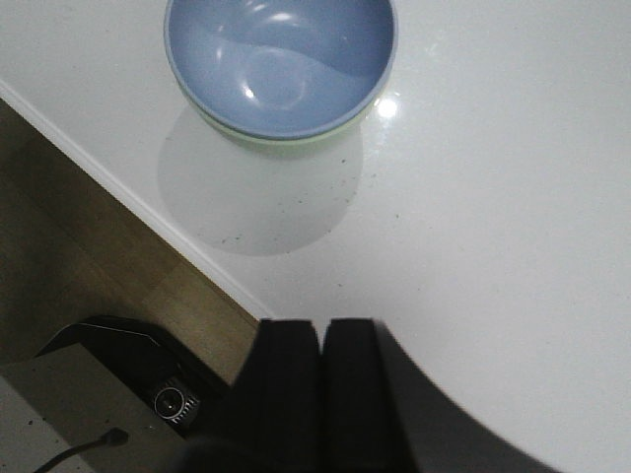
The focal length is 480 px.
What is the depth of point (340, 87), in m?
0.326
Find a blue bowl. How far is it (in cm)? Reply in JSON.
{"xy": [272, 69], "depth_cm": 33.6}
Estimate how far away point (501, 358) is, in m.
0.299
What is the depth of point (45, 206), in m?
1.160
